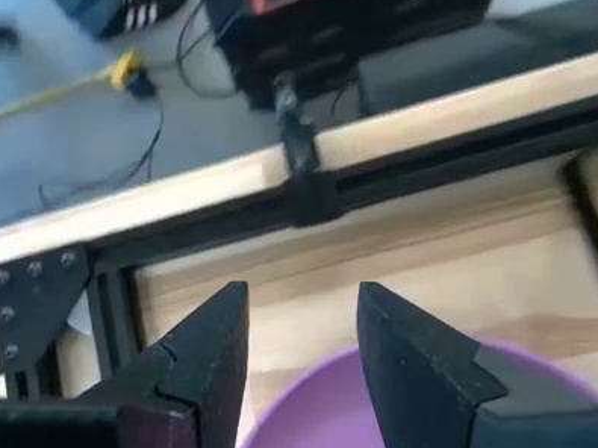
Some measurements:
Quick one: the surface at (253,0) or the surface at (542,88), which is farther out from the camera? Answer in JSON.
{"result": "surface at (253,0)"}
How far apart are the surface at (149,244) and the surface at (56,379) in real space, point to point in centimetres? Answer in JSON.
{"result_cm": 9.2}
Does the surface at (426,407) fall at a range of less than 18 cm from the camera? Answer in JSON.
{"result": true}
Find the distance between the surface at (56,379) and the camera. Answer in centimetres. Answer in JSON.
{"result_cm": 25.9}
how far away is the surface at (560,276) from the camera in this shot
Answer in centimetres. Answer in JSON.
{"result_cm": 24.2}
